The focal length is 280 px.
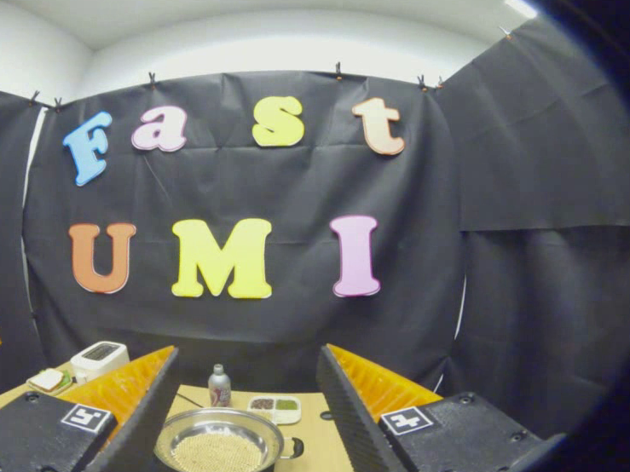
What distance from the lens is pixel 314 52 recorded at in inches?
46.44

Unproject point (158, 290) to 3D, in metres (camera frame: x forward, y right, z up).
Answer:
(0.842, -0.542, -0.219)

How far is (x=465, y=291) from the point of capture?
93.0 centimetres

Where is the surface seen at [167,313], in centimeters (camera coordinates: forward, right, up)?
(83.1, -50.6, -31.5)

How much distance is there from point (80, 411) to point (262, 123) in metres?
1.163

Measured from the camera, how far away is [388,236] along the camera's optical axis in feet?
3.190

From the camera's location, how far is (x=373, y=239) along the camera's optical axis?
0.970 m

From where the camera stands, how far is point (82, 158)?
87.0cm

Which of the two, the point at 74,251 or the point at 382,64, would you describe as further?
the point at 382,64

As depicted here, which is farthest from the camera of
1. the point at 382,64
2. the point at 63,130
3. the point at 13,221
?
the point at 382,64

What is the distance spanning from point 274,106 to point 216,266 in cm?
79.0

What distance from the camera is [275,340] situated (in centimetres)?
87.4

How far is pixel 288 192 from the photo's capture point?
0.981m

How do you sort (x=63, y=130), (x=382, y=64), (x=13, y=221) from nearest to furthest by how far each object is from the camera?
(x=13, y=221)
(x=63, y=130)
(x=382, y=64)

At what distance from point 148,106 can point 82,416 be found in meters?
1.391

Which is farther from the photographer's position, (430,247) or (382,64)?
(382,64)

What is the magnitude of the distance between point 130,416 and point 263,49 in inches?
65.42

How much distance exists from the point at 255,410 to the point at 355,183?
0.936 m

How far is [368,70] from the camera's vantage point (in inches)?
46.20

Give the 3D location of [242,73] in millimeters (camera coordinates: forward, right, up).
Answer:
(1088, -292, 900)

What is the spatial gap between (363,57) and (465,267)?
4.146ft

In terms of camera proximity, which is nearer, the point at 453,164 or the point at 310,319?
the point at 310,319

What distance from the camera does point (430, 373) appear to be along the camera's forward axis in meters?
0.915
